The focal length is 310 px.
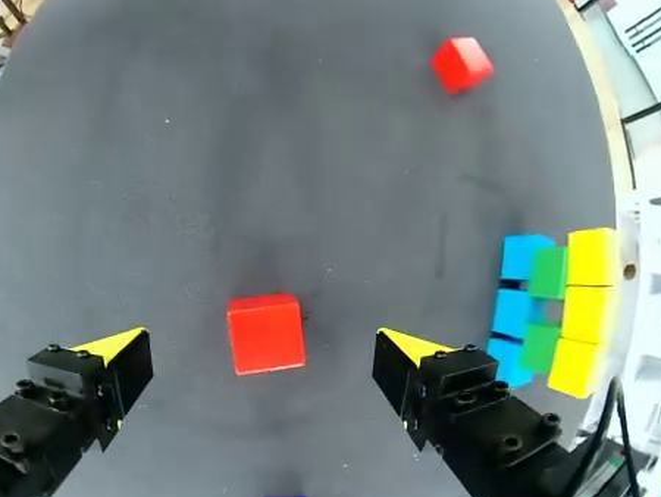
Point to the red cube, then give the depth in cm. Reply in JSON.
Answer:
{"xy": [266, 334], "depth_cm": 12.4}

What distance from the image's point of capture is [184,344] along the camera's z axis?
14.1cm

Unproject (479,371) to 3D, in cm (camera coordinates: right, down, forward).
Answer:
(4.2, 3.4, 7.4)

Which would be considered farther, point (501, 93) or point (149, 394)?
point (501, 93)

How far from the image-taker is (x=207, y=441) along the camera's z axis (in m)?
0.142

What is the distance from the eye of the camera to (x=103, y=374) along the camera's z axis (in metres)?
0.062

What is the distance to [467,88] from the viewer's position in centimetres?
20.0

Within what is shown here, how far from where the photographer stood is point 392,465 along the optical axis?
175 mm

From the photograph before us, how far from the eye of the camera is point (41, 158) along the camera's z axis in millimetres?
117

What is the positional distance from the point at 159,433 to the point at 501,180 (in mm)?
279

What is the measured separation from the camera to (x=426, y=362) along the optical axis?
8.3cm

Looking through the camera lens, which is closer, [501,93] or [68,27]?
[68,27]

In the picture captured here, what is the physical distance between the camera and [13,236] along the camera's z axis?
4.36 inches

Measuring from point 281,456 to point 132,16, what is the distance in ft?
0.976

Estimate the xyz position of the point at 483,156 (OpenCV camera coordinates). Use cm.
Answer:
(11.4, -6.3, 20.0)

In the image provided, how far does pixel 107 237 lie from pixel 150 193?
33 mm

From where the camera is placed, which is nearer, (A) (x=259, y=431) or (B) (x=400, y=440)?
(A) (x=259, y=431)

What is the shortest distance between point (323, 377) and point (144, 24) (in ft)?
0.803
